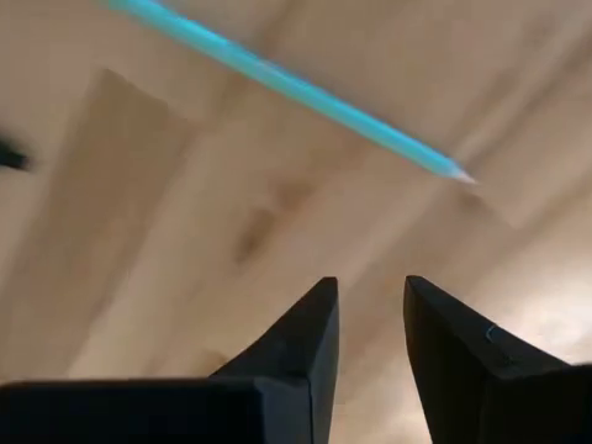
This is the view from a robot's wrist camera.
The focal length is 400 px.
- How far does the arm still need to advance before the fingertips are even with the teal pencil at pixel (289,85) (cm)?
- ~5.8 cm
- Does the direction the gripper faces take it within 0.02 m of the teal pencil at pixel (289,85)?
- no
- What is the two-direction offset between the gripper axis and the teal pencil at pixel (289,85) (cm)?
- 2.6 cm to the left; 5.2 cm up
